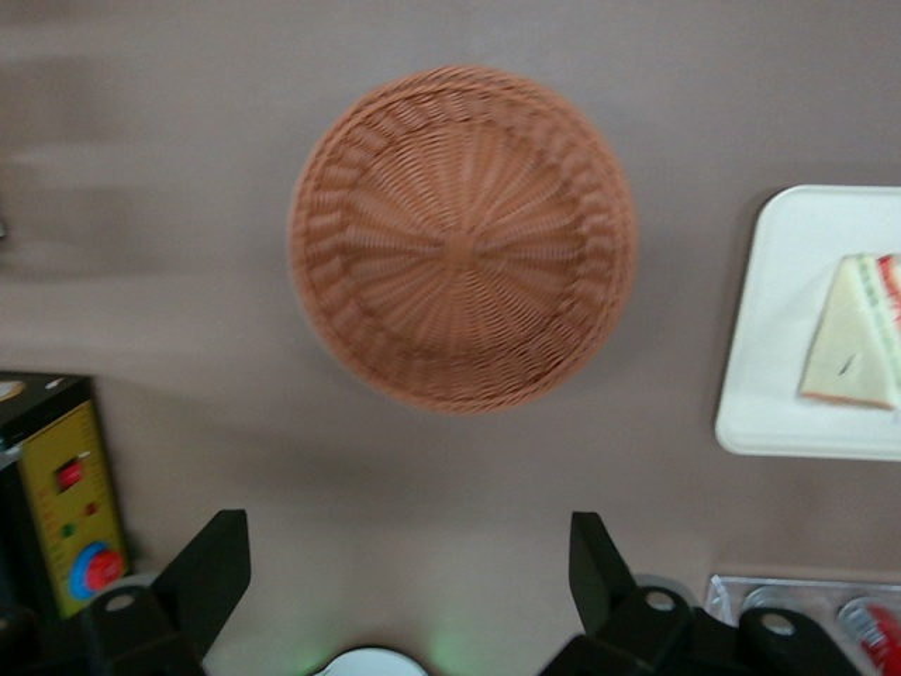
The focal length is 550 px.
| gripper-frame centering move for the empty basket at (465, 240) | right by 2 centimeters; up by 9 centimeters |
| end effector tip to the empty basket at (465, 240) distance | 37 centimeters |
